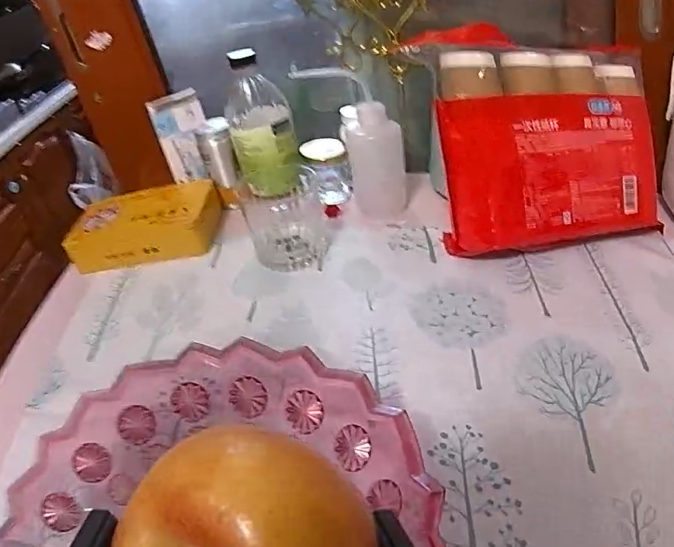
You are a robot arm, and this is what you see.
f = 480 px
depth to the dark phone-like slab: No dark phone-like slab in view
camera-nearest of the spot at 129,123 and the spot at 542,205: The spot at 542,205
yellow box pixel: 145,224
pink plate (x, y): 239,403
